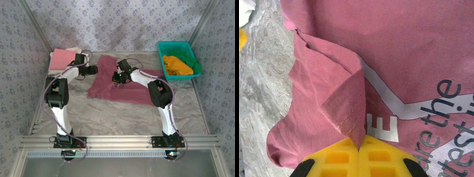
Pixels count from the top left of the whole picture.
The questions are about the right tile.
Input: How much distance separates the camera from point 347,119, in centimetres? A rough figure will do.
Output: 8 cm.
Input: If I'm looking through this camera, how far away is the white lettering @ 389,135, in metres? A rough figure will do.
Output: 0.13 m.
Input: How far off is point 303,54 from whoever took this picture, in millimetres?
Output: 162 mm.
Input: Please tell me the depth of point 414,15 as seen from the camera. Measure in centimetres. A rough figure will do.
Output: 10 cm.
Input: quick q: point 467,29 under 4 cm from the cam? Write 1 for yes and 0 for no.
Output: 0
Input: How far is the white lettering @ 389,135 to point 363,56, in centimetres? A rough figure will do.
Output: 8 cm.
